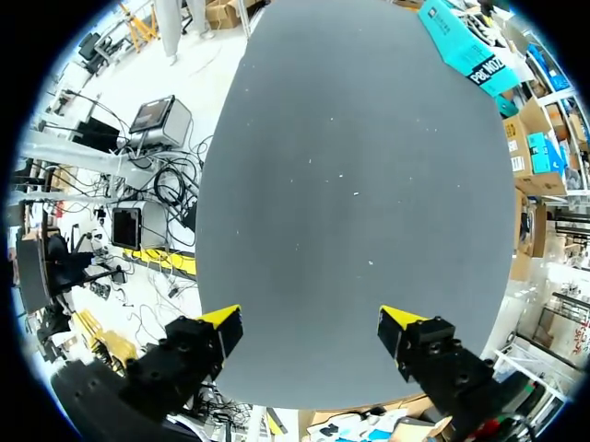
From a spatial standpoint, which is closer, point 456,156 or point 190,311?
point 456,156

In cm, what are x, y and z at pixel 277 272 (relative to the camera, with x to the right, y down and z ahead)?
(-3.9, 4.8, 25.3)

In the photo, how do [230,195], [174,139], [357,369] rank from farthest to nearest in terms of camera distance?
[174,139] → [357,369] → [230,195]

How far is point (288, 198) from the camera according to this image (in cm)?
24.7

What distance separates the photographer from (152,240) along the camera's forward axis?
722 mm

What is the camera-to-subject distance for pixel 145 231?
2.149 feet

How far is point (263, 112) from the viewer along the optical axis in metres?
0.236

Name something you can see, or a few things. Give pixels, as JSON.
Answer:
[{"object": "shoebox", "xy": [471, 47]}]

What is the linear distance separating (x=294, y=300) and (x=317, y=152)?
205 millimetres

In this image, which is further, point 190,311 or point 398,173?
point 190,311

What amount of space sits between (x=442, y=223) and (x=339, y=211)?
0.588ft

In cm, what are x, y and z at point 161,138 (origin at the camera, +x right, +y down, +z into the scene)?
(-72.4, -48.3, 66.6)

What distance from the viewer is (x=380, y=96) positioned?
0.798 ft

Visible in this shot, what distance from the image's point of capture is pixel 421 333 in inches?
2.39

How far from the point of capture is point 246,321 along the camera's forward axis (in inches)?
10.05

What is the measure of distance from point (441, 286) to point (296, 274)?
9.89 inches

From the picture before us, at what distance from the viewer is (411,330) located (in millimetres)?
68

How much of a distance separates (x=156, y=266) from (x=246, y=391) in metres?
1.109
